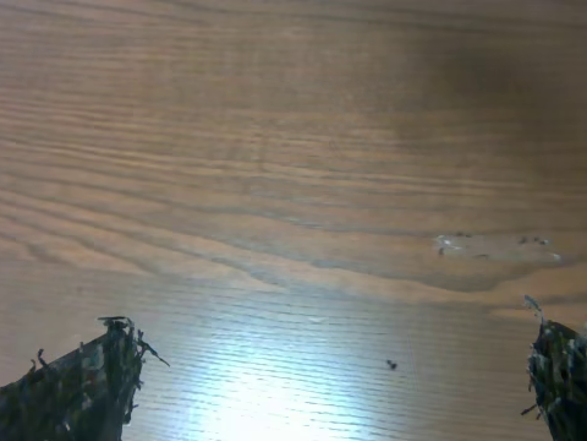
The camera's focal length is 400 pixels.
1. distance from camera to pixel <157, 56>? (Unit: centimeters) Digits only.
30.6
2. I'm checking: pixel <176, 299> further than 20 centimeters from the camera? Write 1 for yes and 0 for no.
1
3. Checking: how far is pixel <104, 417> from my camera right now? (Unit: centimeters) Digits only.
8.8
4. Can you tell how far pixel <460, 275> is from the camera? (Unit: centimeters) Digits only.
26.2
